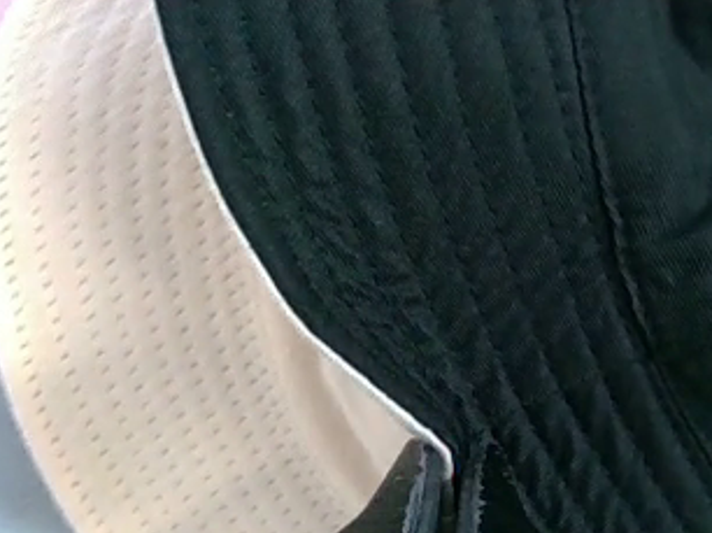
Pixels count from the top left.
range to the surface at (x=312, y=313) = 14.4 cm.
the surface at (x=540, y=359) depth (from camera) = 15.1 cm.
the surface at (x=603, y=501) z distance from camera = 14.6 cm.
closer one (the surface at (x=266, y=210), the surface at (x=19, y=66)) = The surface at (x=266, y=210).
